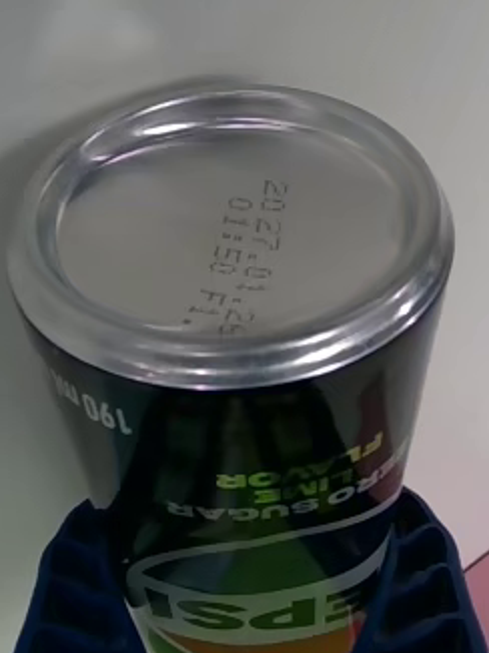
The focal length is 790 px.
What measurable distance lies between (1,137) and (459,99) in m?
0.089

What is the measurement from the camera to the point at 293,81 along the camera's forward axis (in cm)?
12.2

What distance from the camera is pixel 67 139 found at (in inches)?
4.05

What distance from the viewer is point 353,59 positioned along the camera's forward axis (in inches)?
4.95

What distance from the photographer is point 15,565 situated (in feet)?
0.526

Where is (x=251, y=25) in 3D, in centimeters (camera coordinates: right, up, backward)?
(0.1, 4.3, -11.1)

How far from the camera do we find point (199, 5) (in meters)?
0.104

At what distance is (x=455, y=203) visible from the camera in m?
0.169

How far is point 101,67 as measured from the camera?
10.2 cm

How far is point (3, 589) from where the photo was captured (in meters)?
0.163

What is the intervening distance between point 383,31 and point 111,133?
0.051 metres

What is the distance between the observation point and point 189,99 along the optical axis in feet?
0.353

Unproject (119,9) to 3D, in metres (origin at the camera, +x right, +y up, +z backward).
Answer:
(-0.016, 0.041, -0.098)

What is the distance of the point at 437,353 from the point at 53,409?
4.27 inches

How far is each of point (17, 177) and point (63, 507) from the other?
0.076m

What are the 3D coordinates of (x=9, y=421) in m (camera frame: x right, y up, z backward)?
(-0.040, -0.016, -0.134)
